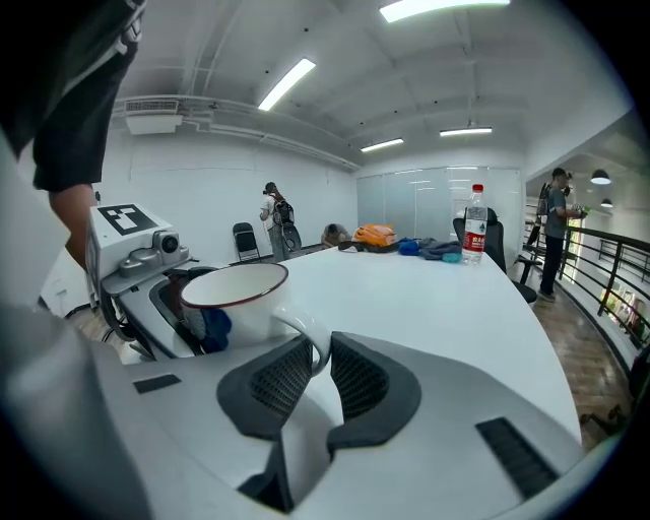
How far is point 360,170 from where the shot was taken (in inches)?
208.66

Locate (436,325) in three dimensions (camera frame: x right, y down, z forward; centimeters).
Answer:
(15.6, 9.3, 17.2)

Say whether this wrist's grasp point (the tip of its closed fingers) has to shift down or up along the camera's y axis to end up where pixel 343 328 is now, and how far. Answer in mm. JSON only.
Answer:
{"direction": "down", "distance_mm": 45}

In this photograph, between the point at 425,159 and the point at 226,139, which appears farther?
the point at 425,159

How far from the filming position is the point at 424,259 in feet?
1.407

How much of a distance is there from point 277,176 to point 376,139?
3.657 meters

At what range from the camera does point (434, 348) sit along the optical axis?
0.450 feet

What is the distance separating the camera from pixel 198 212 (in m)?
2.642

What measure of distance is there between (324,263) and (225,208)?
350.8cm

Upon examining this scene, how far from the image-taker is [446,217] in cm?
369.5

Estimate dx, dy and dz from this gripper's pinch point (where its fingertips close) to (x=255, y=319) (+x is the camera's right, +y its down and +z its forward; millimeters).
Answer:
(-38, -12, -13)

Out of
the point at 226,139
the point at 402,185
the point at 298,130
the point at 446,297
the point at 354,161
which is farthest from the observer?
the point at 354,161

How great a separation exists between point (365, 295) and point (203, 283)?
255 mm

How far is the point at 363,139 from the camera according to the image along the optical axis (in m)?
4.430

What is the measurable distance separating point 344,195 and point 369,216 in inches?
47.34

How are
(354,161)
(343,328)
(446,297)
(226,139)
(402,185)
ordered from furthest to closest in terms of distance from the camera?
(354,161)
(402,185)
(226,139)
(446,297)
(343,328)

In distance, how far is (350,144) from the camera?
432.7 centimetres

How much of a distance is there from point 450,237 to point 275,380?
5.303 metres

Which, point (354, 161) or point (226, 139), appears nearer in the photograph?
point (226, 139)

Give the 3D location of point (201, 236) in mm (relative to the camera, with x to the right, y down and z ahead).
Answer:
(-2575, -456, 2758)

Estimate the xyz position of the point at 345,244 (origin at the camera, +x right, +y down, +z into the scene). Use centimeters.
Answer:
(9.7, -5.6, 63.7)

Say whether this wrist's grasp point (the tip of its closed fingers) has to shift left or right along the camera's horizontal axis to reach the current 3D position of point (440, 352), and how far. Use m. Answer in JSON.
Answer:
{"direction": "right", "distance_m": 0.138}

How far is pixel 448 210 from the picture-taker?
11.860 feet

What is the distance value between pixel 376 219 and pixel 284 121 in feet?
13.643

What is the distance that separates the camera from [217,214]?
9.597ft

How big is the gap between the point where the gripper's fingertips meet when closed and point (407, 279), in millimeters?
290

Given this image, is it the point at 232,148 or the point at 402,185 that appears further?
the point at 402,185
